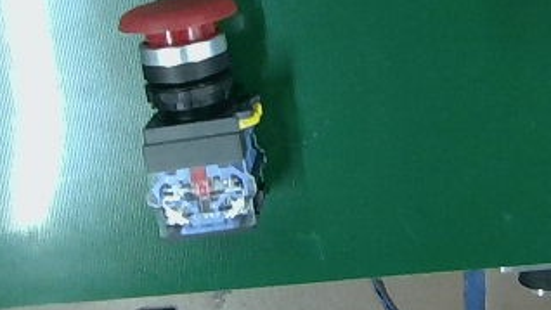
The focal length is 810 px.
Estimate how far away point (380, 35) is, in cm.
28.6
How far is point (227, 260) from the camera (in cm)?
30.0
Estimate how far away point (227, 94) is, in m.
0.270
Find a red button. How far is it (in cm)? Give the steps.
Pixel: (172, 21)
Edges: (120, 28), (233, 14)
Apparent span = √((233 − 120)² + (28 − 14)²) = 114 px
Physical span ≈ 3.7 cm
Distance = focal length × physical span / apparent span = 810 × 3.7 / 114 = 26.3 cm
